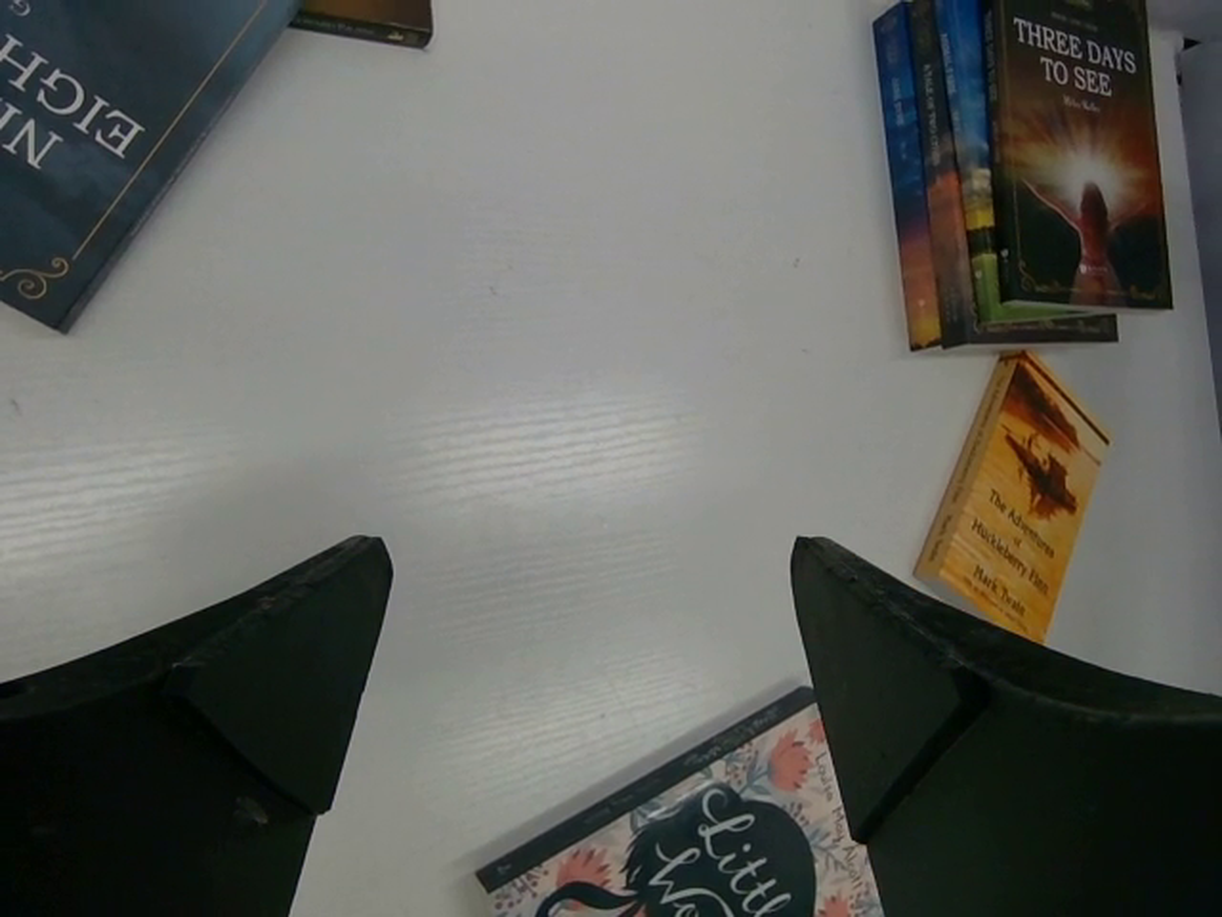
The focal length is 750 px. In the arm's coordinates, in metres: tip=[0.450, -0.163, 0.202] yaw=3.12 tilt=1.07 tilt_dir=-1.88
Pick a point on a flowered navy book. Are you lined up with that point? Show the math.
Flowered navy book: pixel (697, 851)
Going straight down, the gripper lands at: (401, 553)
Offset right in the picture ≈ 0.136 m
Offset up in the picture ≈ -0.140 m
Picture right, in the arm's axes = (cos(yaw), sin(yaw)) = (cos(3.12), sin(3.12)) = (-1.000, 0.022)
Picture up, in the arm's axes = (-sin(yaw), cos(yaw)) = (-0.022, -1.000)
Move = offset right × picture right + offset up × picture up = 0.136 × (-1.000, 0.022) + (-0.140) × (-0.022, -1.000) = (-0.133, 0.143) m
New position = tip + move = (0.450, -0.163) + (-0.133, 0.143) = (0.317, -0.020) m
Length of the move = √((-0.133)² + 0.143²) = 0.195 m
Lined up (within 0.02 m)? 0.195 ≥ 0.02, so no
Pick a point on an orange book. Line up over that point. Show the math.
Orange book: pixel (1012, 501)
Going straight down, the gripper lands at: (401, 553)
Offset right in the picture ≈ 0.376 m
Offset up in the picture ≈ 0.029 m
Picture right, in the arm's axes = (cos(yaw), sin(yaw)) = (cos(3.12), sin(3.12)) = (-1.000, 0.022)
Picture up, in the arm's axes = (-sin(yaw), cos(yaw)) = (-0.022, -1.000)
Move = offset right × picture right + offset up × picture up = 0.376 × (-1.000, 0.022) + 0.029 × (-0.022, -1.000) = (-0.377, -0.021) m
New position = tip + move = (0.450, -0.163) + (-0.377, -0.021) = (0.073, -0.184) m
Length of the move = √((-0.377)² + (-0.021)²) = 0.378 m
Lined up before the move (within 0.02 m)? 0.378 ≥ 0.02, so no
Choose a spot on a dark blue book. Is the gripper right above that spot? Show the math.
Dark blue book: pixel (105, 115)
Going straight down, the gripper lands at: (401, 553)
Offset right in the picture ≈ -0.109 m
Offset up in the picture ≈ 0.148 m
Picture right, in the arm's axes = (cos(yaw), sin(yaw)) = (cos(3.12), sin(3.12)) = (-1.000, 0.022)
Picture up, in the arm's axes = (-sin(yaw), cos(yaw)) = (-0.022, -1.000)
Move = offset right × picture right + offset up × picture up = -0.109 × (-1.000, 0.022) + 0.148 × (-0.022, -1.000) = (0.106, -0.150) m
New position = tip + move = (0.450, -0.163) + (0.106, -0.150) = (0.556, -0.313) m
Length of the move = √(0.106² + (-0.150)²) = 0.184 m
Lined up (within 0.02 m)? 0.184 ≥ 0.02, so no
